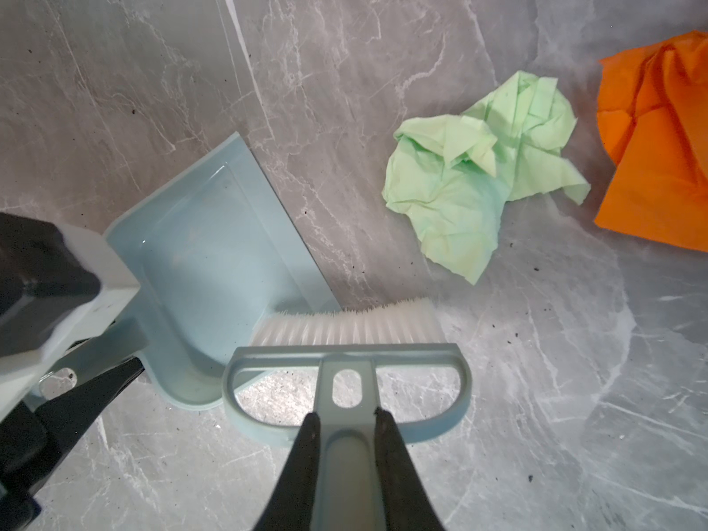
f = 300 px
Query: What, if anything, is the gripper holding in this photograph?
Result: The gripper is holding the handle of a brush with white bristles.
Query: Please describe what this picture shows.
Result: The picture shows a gripper holding a grey-blue brush beside a matching dustpan on a grey marble-patterned floor, with a crumpled pale green piece and an orange piece of material lying nearby.
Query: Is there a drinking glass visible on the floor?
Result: No, there is no drinking glass visible on the floor.
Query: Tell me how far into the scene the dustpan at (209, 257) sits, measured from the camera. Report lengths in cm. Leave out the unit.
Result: 19.6
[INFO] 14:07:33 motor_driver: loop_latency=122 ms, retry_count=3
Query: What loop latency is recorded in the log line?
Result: The recorded loop latency is 122 ms.
